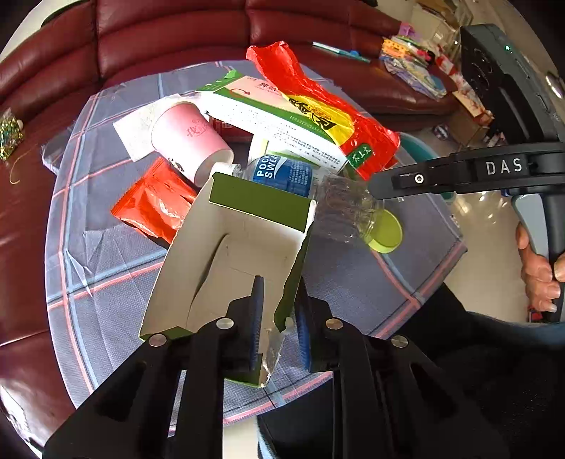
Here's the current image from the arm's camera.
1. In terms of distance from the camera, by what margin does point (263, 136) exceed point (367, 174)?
approximately 1.0 inches
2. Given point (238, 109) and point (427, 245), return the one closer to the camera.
point (238, 109)
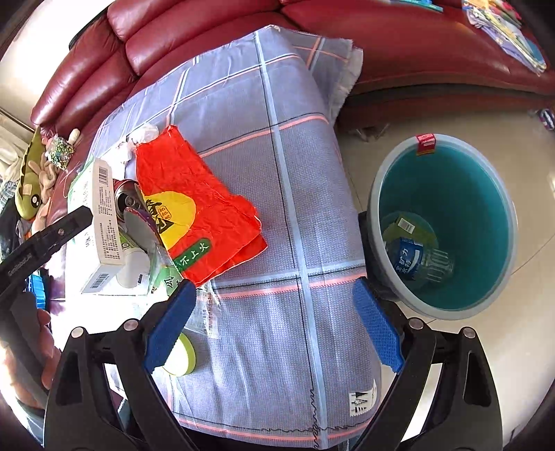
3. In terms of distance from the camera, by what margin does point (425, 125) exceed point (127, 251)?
approximately 17.3 inches
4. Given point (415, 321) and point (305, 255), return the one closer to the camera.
point (415, 321)
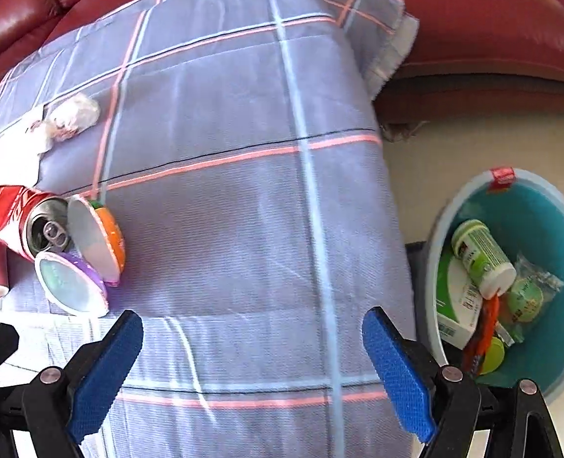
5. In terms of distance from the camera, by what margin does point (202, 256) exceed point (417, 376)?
approximately 4.4 inches
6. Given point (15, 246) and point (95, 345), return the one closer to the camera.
point (95, 345)
